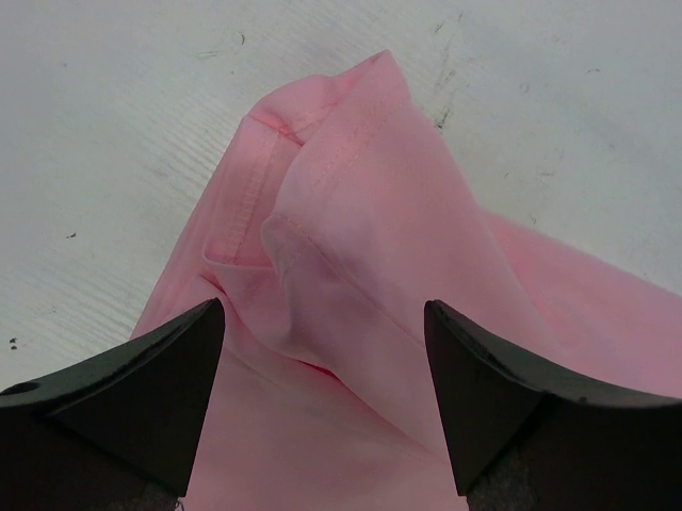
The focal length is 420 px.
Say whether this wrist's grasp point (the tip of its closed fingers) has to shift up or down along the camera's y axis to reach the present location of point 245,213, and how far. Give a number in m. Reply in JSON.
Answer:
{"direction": "up", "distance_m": 0.037}

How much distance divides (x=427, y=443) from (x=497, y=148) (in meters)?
0.142

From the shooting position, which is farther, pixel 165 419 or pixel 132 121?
pixel 132 121

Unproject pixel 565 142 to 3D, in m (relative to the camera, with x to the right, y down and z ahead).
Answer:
(0.112, -0.058, 0.205)

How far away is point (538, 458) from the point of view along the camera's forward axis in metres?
0.065

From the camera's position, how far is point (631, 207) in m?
0.213

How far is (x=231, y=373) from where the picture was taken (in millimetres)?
184

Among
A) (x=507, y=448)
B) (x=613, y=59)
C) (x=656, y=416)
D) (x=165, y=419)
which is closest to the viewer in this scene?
(x=656, y=416)

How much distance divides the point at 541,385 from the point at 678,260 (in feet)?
0.675

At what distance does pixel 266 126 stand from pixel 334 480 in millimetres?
162

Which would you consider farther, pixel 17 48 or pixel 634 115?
pixel 634 115

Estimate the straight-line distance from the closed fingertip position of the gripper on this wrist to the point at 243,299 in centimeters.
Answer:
4.8

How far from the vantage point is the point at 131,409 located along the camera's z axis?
84 millimetres

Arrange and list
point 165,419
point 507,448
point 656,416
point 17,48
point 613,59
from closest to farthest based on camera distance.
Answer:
point 656,416 → point 507,448 → point 165,419 → point 17,48 → point 613,59

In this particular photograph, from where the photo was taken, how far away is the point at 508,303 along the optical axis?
0.644 ft

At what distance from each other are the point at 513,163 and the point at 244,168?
0.417ft

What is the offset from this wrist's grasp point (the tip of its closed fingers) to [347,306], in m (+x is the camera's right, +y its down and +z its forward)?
(0.009, 0.003, 0.033)

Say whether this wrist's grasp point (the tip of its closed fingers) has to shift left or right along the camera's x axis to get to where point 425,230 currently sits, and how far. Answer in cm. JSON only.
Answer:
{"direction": "right", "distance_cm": 4.4}

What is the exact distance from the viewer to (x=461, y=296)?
19.4 centimetres

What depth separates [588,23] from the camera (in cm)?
20.4

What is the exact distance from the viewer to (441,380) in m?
0.125

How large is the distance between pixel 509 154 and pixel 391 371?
117 millimetres

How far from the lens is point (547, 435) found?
0.205ft

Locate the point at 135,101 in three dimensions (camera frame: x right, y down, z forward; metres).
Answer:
(-0.086, -0.067, 0.176)

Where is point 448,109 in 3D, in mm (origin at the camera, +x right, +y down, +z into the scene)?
(51, -71, 196)

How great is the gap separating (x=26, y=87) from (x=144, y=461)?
0.164 metres

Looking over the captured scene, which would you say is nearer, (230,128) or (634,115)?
(230,128)
